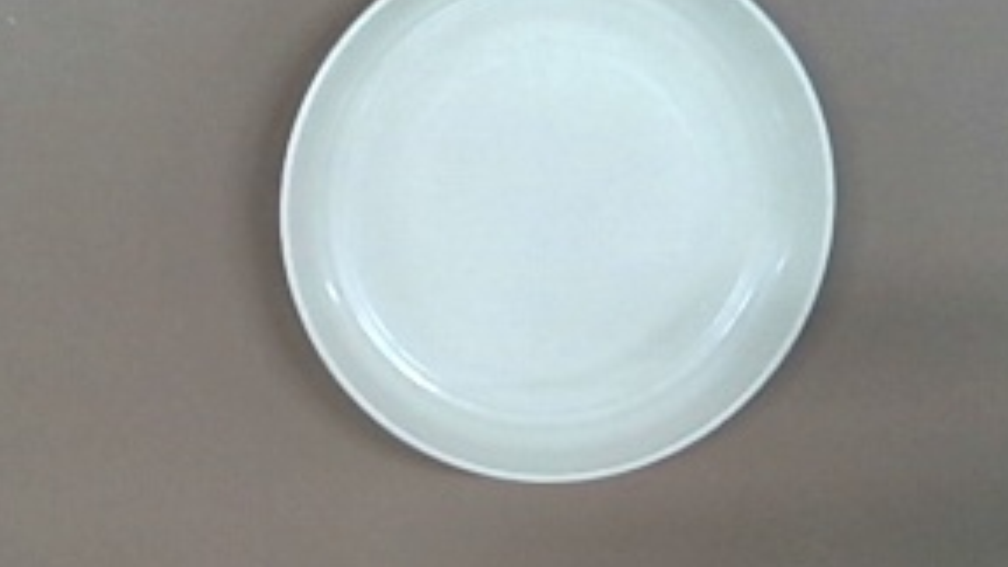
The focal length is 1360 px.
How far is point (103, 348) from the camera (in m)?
0.521
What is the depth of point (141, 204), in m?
0.506
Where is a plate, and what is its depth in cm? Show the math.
Location: (561, 176)
Opposite edges: (281, 206), (831, 206)
Span in the image = 831 - 281 = 550 px
True span ≈ 19.7 cm
Depth = focal length * true span / span in the image = 1360 * 19.7 / 550 = 48.7 cm
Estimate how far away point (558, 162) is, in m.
0.498
